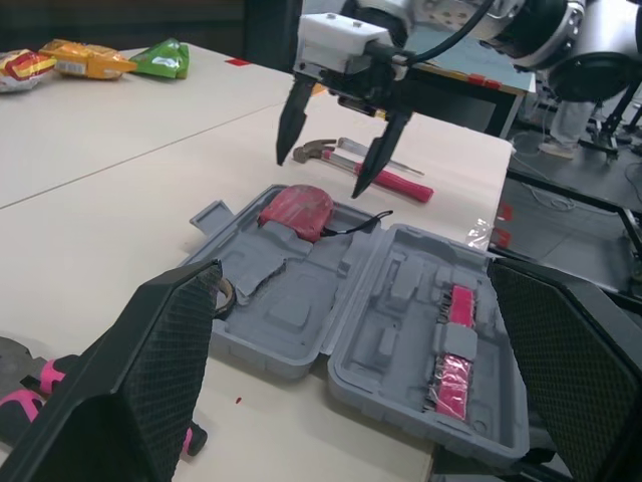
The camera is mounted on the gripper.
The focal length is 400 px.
> From the camera, how far is the spot at pixel (28, 350) in centimetres?
21.5 centimetres.
> Say how far the spot at pixel (572, 333) is from the spot at pixel (587, 392). I need it in centimetres.
1.0 centimetres.
> Estimate depth: the spot at pixel (587, 392). I need it in centimetres.
6.5 centimetres.
> Does the camera see the spot at pixel (301, 235) from a shorter distance than the spot at pixel (488, 391)? Return a boolean.
False
